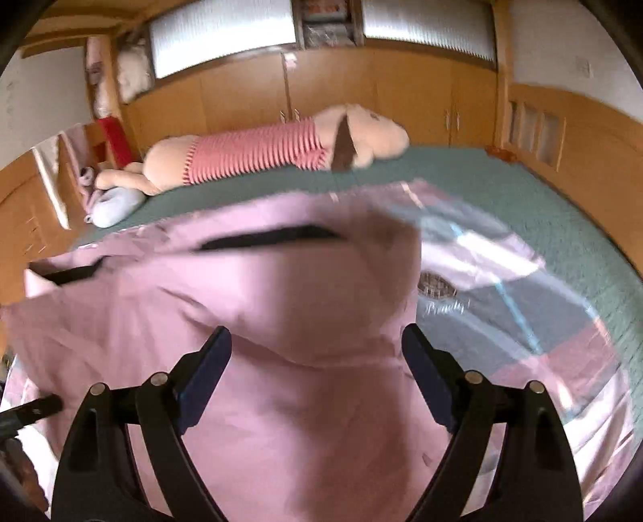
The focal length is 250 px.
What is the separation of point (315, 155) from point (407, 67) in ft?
2.189

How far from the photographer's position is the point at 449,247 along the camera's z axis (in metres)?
0.406

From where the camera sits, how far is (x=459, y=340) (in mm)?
271

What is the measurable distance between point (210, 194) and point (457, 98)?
121.4 centimetres

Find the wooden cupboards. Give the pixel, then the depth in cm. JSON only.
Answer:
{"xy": [362, 92], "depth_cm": 90.1}

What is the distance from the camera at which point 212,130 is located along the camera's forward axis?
964 millimetres

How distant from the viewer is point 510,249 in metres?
0.375

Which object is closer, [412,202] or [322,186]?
[412,202]

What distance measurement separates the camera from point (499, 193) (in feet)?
1.978

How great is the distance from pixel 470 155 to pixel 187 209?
1196 mm

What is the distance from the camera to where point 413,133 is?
1.017m

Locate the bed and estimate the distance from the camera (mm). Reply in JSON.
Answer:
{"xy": [523, 193], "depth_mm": 611}

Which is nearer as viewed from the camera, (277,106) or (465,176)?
(465,176)

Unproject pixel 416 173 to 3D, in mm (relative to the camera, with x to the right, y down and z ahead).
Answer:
(321, -289, 729)

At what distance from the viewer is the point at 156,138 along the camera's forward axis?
0.937 metres

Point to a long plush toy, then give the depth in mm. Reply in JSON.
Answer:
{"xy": [277, 153], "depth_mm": 815}

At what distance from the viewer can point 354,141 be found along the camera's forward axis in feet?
2.425

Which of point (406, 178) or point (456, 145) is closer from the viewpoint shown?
point (406, 178)

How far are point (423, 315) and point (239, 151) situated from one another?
81.9cm

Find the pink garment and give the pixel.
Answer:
(281,305)

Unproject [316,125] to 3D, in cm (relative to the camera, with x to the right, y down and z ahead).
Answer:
(-0.7, -48.6, 78.9)
